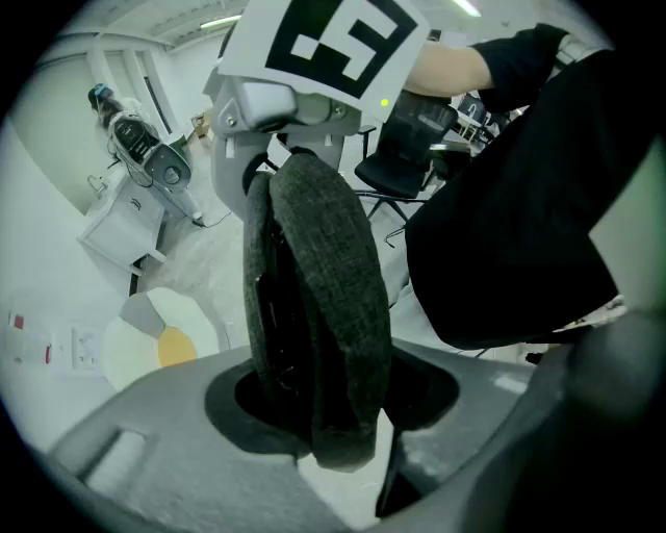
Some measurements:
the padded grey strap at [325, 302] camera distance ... 6 centimetres
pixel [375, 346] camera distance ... 6 centimetres
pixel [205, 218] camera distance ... 134 centimetres
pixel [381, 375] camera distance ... 7 centimetres
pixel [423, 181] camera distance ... 105 centimetres
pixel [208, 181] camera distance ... 156 centimetres
